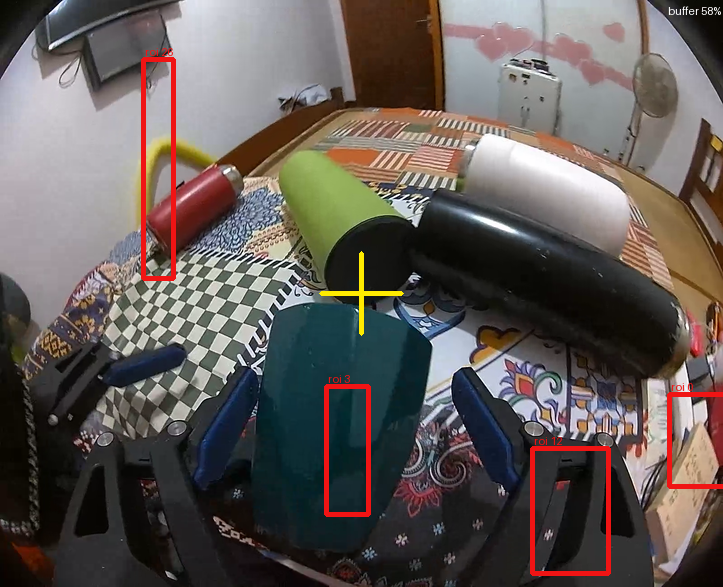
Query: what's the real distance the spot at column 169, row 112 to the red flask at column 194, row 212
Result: It's about 120.2 centimeters.
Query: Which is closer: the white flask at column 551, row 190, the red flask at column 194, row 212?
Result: That would be the white flask.
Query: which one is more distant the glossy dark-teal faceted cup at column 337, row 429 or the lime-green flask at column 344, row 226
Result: The lime-green flask is further.
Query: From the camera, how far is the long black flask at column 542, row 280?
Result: Roughly 12.1 centimeters from the viewpoint.
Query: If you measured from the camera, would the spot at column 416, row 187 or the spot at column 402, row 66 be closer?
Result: The nearer one is the spot at column 416, row 187.
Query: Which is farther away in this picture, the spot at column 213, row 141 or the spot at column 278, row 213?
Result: My answer is the spot at column 213, row 141.
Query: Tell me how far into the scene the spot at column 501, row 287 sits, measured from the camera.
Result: Its depth is about 13.8 centimeters.
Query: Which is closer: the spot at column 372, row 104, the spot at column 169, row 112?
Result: The nearer one is the spot at column 169, row 112.
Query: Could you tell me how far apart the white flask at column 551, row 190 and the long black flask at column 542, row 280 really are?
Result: Looks like 7.3 centimeters.
